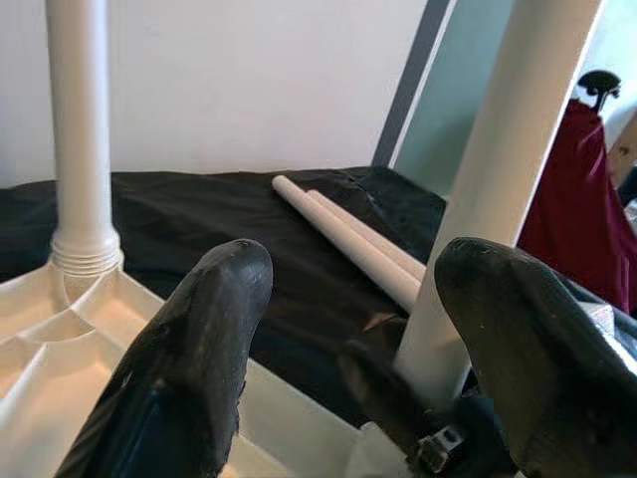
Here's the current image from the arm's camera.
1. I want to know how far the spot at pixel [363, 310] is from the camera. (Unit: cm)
~44.6 centimeters
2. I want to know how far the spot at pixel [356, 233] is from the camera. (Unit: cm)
~55.9 centimeters
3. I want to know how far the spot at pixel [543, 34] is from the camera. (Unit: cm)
~16.7 centimeters
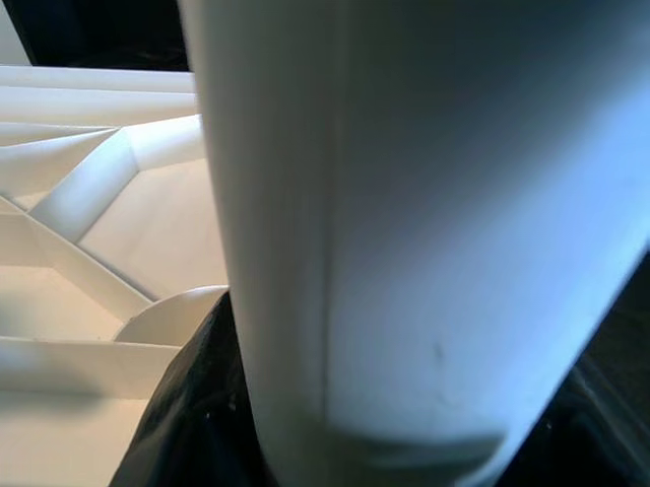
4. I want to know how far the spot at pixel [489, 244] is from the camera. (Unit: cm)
~4.7 centimeters
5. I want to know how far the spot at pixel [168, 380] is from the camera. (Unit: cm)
~6.3 centimeters
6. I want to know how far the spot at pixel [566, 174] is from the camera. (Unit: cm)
~4.4 centimeters
